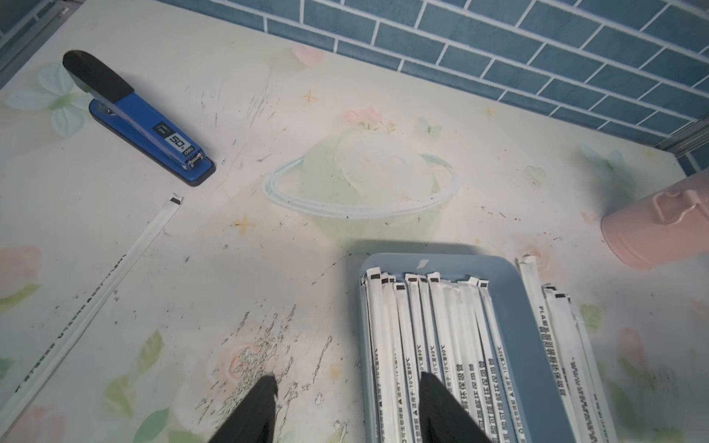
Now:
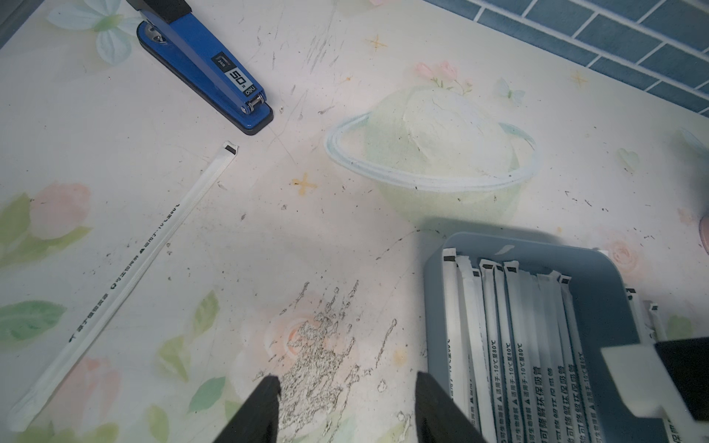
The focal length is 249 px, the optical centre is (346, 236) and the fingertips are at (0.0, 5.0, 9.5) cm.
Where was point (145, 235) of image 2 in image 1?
[93, 285]
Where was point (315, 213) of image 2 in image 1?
[254, 249]
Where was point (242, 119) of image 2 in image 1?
[186, 173]
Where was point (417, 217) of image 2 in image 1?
[349, 243]
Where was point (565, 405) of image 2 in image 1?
[486, 396]
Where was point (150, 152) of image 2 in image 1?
[100, 210]
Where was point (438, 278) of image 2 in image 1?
[366, 295]
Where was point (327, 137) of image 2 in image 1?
[265, 181]
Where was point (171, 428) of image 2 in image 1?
out of view
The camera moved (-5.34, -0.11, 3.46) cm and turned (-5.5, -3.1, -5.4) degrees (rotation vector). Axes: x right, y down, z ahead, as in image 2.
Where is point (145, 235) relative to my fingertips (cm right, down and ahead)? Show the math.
Match in image 1: (93, 285)
Lens distortion: small
With the camera's turn undone = (93, 285) rotated by (5.5, 3.1, 5.4) degrees = (119, 237)
Shift in x = 119 - 145 = -26 px
Pixels from centre = 119 - 346 = -227 px
Depth = (focal length * move right - pixels from centre * move ahead) / shift = (249 * (-5.34) - (-227) * 3.46) / (-26) = (-1329.66 - (-785.42)) / (-26) = -544.24 / (-26) = 20.9 cm
Right of the camera = (x - centre x) * depth / focal length = (145 - 346) * 20.9 / 249 = -16.9 cm
Down from the camera = (y - centre y) * depth / focal length = (235 - 236) * 20.9 / 249 = -0.1 cm
From the fingertips = (right, down, depth) - fingertips = (-16.9, -0.1, 20.9) - (0.0, 5.0, 9.5) = (-16.9, -5.1, 11.4) cm
Is that point where the fingertips would close? no
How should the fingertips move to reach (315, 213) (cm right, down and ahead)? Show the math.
Match in image 1: (254, 249)
Lens distortion: small
With the camera's turn undone = (254, 249) rotated by (5.5, 3.1, 5.4) degrees = (269, 217)
Shift in x = 269 - 315 = -46 px
Pixels from centre = 269 - 346 = -77 px
Depth = (focal length * move right - pixels from centre * move ahead) / shift = (249 * (-5.34) - (-77) * 3.46) / (-46) = (-1329.66 - (-266.42)) / (-46) = -1063.24 / (-46) = 23.1 cm
Right of the camera = (x - centre x) * depth / focal length = (315 - 346) * 23.1 / 249 = -2.9 cm
Down from the camera = (y - centre y) * depth / focal length = (213 - 236) * 23.1 / 249 = -2.1 cm
From the fingertips = (right, down, depth) - fingertips = (-2.9, -2.1, 23.1) - (0.0, 5.0, 9.5) = (-2.9, -7.1, 13.6) cm
Is that point where the fingertips would close? no
